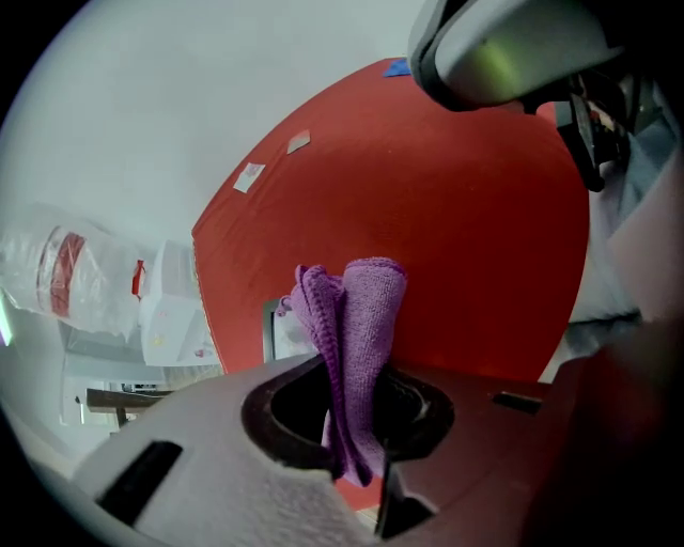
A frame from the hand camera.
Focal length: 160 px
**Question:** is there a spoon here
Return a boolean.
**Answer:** False

**Question:** Locate the cloth with one point.
**Answer:** 361,331

